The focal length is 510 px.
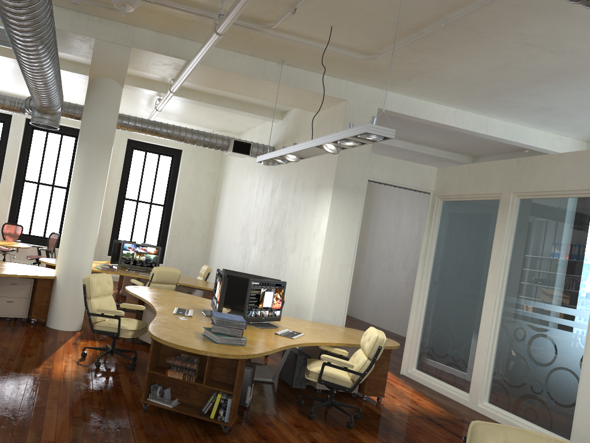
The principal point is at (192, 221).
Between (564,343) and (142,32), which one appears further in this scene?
(142,32)

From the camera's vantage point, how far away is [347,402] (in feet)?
20.2

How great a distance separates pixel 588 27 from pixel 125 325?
5793 millimetres

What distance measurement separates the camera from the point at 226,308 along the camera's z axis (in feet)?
23.2

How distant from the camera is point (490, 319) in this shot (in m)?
6.82

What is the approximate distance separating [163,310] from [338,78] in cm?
459

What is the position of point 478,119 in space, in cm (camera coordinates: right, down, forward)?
(475, -170, 851)

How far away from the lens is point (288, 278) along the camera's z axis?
895 centimetres

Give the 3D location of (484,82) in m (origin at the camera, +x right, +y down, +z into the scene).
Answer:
(4.05, -1.93, 7.09)

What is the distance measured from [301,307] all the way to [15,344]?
14.5ft

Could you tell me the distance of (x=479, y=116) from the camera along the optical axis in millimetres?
8504

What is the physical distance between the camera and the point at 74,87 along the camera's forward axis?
1145 cm

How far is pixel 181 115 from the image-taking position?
40.5ft

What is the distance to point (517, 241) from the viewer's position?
671 centimetres

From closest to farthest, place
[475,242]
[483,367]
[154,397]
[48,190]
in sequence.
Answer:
[154,397] → [483,367] → [475,242] → [48,190]

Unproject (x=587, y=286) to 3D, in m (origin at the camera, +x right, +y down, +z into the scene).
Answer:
(4.41, 0.72, 5.71)

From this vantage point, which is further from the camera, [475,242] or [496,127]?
[496,127]

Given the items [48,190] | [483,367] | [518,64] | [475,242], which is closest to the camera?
[518,64]

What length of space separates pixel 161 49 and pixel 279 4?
205cm

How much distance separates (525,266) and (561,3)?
10.5 ft

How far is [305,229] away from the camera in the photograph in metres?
8.65

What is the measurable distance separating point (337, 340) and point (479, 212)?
3224 millimetres

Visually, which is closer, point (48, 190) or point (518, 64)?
point (518, 64)
